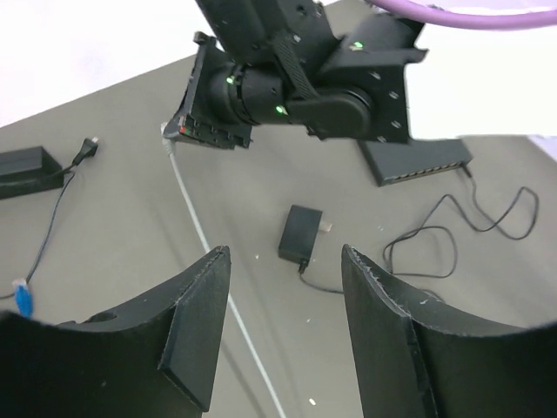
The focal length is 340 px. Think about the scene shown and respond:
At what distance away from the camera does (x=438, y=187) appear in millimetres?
534

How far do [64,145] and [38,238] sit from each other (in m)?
0.156

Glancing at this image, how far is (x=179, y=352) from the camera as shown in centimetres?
8.2

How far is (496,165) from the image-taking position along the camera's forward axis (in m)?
0.564

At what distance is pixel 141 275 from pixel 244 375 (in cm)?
18.3

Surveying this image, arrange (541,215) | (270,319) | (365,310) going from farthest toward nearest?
(541,215) > (270,319) > (365,310)

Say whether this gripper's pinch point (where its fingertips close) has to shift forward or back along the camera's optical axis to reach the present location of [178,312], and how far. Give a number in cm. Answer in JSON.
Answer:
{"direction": "back", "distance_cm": 6.8}

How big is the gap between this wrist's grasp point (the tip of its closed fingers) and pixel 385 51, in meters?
0.132

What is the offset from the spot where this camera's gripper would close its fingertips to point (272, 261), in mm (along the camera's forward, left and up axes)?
(312, 15, -51)

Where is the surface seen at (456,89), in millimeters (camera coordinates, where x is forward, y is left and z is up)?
(180, -92, 64)

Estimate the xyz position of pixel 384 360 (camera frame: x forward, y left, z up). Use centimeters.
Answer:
(8.5, -2.5, -3.8)

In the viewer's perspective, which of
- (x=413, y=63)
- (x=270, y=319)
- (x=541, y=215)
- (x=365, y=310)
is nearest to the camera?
(x=365, y=310)

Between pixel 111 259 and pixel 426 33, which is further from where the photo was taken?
pixel 111 259

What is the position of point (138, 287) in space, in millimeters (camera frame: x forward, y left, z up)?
(434, 185, -100)

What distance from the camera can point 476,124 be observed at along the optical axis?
7.42 inches

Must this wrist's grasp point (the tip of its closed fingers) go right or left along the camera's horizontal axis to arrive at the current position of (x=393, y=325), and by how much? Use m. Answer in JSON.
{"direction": "right", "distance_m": 0.024}

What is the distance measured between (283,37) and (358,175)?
34.5 centimetres

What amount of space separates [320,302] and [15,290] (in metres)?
0.384

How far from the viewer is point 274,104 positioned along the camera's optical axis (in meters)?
0.258

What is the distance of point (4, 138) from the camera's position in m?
0.524

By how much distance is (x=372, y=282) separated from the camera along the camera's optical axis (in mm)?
100

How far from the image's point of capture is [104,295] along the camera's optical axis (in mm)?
427

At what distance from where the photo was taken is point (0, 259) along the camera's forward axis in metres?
0.439

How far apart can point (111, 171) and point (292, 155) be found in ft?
0.910

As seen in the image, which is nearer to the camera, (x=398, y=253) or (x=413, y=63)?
(x=413, y=63)

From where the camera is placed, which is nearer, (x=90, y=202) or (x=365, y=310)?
(x=365, y=310)

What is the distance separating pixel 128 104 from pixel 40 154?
0.172 meters
